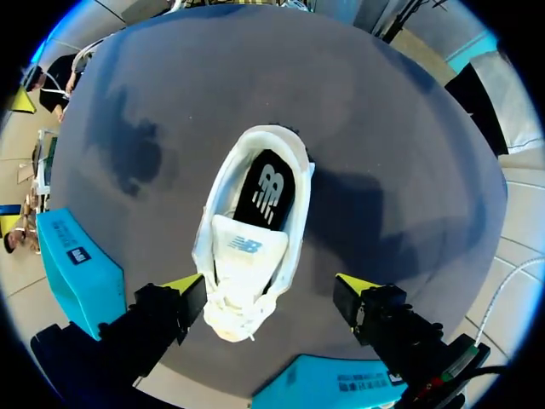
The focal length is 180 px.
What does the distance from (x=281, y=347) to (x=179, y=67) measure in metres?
0.551

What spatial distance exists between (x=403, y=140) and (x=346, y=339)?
36.6cm

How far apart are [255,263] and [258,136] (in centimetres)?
10.2

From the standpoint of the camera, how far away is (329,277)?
24.3 cm

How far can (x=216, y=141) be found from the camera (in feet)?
0.760

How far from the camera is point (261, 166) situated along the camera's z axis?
186 millimetres

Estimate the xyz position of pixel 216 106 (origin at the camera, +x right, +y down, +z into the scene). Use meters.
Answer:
(-0.080, -0.150, 0.225)

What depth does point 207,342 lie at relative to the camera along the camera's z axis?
0.279m

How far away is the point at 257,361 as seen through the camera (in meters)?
0.277

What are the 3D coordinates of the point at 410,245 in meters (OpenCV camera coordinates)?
(0.230, 0.061, 0.229)

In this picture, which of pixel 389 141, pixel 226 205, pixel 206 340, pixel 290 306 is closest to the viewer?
pixel 226 205

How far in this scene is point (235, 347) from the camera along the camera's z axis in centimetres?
27.4

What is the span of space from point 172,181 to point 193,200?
1.92 inches

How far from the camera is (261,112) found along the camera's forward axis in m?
0.223

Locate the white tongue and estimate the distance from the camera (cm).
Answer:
[243,253], 14.6 cm

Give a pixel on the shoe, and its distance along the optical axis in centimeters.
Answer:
[251,239], 14.1 centimeters

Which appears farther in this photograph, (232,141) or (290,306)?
(290,306)

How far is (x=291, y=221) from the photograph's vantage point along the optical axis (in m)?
0.153

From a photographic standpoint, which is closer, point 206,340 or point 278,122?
point 278,122
